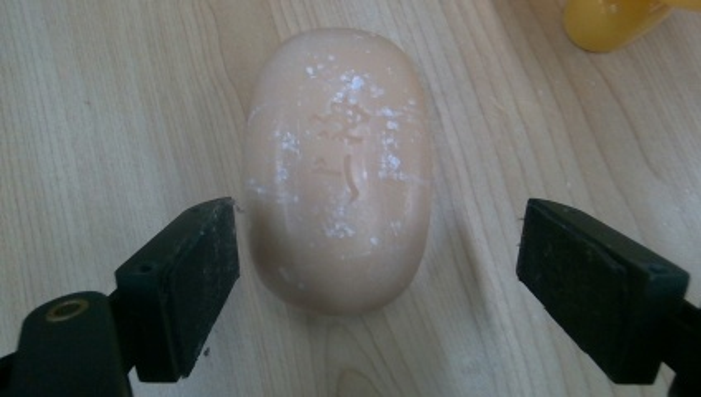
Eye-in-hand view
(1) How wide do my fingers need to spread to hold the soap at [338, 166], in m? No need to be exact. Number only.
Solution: 0.05
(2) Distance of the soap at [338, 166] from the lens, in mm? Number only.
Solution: 100
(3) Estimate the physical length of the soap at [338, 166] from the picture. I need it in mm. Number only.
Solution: 79
